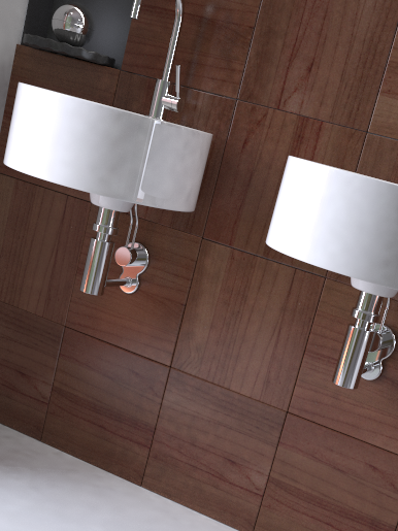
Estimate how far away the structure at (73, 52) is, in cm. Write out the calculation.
Edges: (21, 38), (114, 61)
True size ~ 23.1 cm
Apparent size = sqrt((114 - 21)**2 + (61 - 38)**2) = 96 px
Focal length ~ 910 px
Distance = focal length * true size / apparent size = 910 * 23.1 / 96 = 219.0 cm
